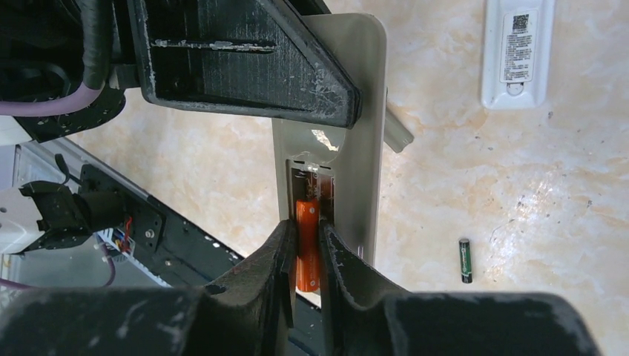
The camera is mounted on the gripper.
Could you estimate how far point (155, 187) is from the camera? Answer in a sentence.
In camera coordinates, point (155, 187) has a depth of 19.4 inches.
What is the depth value of point (398, 79)? Answer in a sentence.
The camera's distance to point (398, 79) comes out to 12.8 inches.
In terms of distance from the camera, does point (168, 185) exceed point (96, 76)?
Yes.
Range to point (349, 264)? Answer in a sentence.
The depth of point (349, 264) is 3.5 inches.
Between point (256, 244) and point (349, 264), how far is it? Answer in a sentence.
Measured point to point, point (349, 264) and point (256, 244) are 14.1 inches apart.
Quick check: how far is point (398, 79) from point (155, 187)? Answer in a sentence.
Point (398, 79) and point (155, 187) are 15.3 inches apart.
How far does the camera sit from point (256, 244)? Answer in a sentence.
Seen from the camera, point (256, 244) lies at a depth of 17.0 inches.
